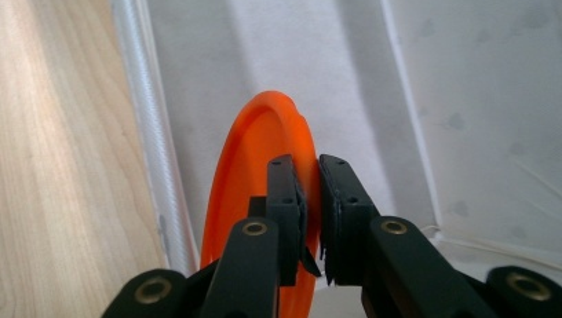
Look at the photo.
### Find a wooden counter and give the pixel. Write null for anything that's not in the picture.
(58,165)

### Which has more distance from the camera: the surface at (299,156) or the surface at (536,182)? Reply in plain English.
The surface at (536,182) is farther.

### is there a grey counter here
no

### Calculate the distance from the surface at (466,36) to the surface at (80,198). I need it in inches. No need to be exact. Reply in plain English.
Around 15 inches.

